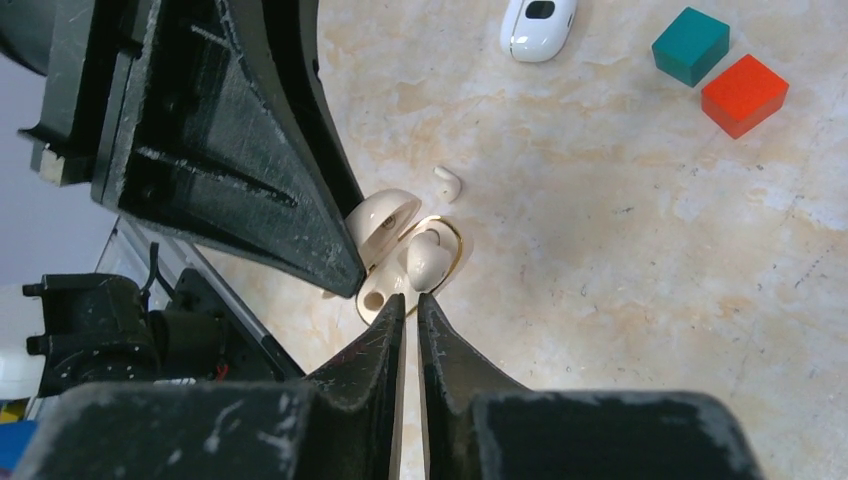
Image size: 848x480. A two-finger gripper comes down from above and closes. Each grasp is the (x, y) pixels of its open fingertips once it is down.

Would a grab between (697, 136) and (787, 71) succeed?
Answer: Yes

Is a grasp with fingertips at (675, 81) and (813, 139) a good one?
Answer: No

